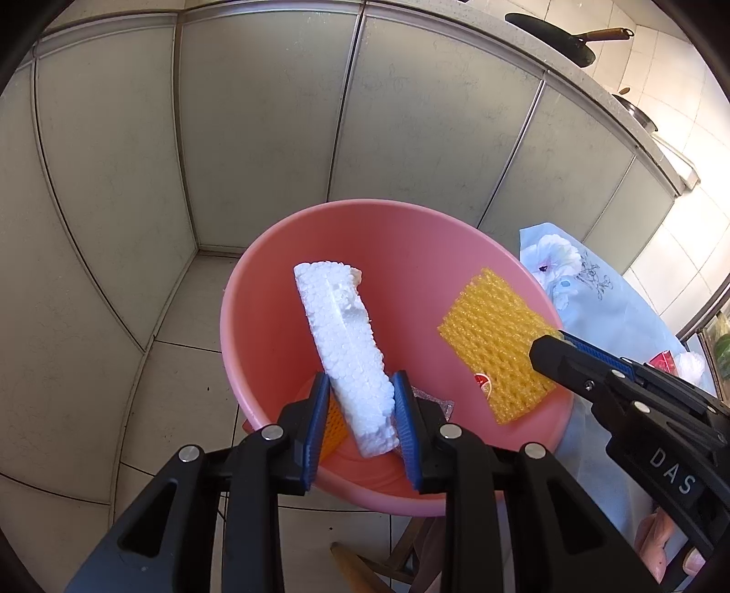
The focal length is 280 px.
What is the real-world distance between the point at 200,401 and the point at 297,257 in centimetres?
50.4

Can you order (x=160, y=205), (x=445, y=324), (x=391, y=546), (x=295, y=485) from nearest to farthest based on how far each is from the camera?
(x=295, y=485) < (x=445, y=324) < (x=391, y=546) < (x=160, y=205)

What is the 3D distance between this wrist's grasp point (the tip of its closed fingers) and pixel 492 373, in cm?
7.4

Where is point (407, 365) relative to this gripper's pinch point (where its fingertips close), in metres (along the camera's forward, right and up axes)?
(0.210, 0.055, -0.033)

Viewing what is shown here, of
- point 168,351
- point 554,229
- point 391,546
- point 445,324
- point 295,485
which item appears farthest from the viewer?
point 168,351

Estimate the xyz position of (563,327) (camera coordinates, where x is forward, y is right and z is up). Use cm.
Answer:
(18.2, 15.9, -1.4)

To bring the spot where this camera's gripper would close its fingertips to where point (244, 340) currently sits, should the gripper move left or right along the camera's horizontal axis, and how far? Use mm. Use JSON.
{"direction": "left", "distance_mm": 59}

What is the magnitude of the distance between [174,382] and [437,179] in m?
0.768

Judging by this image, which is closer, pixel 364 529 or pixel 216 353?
pixel 364 529

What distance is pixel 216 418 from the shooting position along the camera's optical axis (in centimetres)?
51.1

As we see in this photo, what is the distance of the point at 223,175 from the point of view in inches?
21.98

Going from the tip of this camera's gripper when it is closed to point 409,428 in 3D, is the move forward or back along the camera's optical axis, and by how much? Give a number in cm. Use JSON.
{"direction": "back", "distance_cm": 4.8}

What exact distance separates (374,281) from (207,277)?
63.9 centimetres

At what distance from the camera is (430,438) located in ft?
0.255

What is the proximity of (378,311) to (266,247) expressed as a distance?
15.5cm

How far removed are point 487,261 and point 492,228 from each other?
1.828ft

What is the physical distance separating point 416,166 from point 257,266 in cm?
53.4

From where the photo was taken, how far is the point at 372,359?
0.412 feet

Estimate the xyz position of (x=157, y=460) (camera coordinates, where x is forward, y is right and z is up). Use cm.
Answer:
(41.6, -43.7, -31.9)

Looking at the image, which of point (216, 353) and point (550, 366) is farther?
point (216, 353)

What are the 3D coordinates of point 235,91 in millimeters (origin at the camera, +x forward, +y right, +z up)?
(402, -261, 448)

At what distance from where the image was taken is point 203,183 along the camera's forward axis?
1.859ft

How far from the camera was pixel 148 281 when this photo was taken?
1.634 feet

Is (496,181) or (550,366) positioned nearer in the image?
(550,366)

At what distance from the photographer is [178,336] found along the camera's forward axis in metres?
0.591

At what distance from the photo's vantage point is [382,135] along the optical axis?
1.669ft

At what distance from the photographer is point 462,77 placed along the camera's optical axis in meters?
0.389
